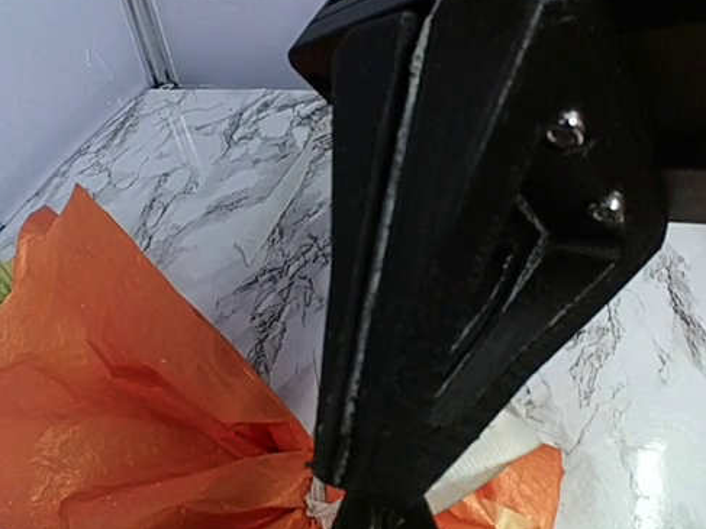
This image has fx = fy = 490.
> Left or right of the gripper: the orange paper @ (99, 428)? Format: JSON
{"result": "left"}
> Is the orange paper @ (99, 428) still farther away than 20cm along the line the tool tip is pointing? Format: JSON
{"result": false}
